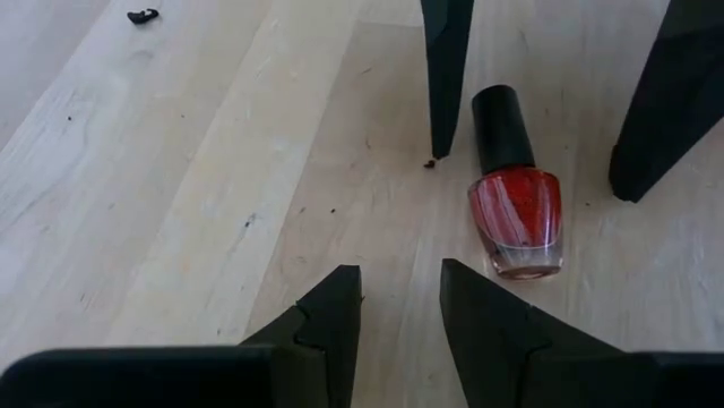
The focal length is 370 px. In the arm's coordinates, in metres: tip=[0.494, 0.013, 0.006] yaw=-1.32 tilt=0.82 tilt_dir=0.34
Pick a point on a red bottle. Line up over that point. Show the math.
Red bottle: at (514, 196)
Going straight down, the gripper lands at: (399, 277)
Gap right in the picture ≈ 0.034 m
Gap up in the picture ≈ 0.018 m
Picture right, in the arm's axes = (cos(yaw), sin(yaw)) = (cos(-1.32), sin(-1.32)) = (0.248, -0.969)
Picture up, in the arm's axes = (-sin(yaw), cos(yaw)) = (0.969, 0.248)
Move = gap right * picture right + gap up * picture up = 0.034 * (0.248, -0.969) + 0.018 * (0.969, 0.248) = (0.026, -0.028) m
Goal = tip + move = (0.494, 0.013) + (0.026, -0.028) = (0.520, -0.015) m
Distance to move = sqrt(0.026^2 + (-0.028)^2) = 0.038 m
Lined up before moving (within 0.02 m)? 0.038 >= 0.02, so no
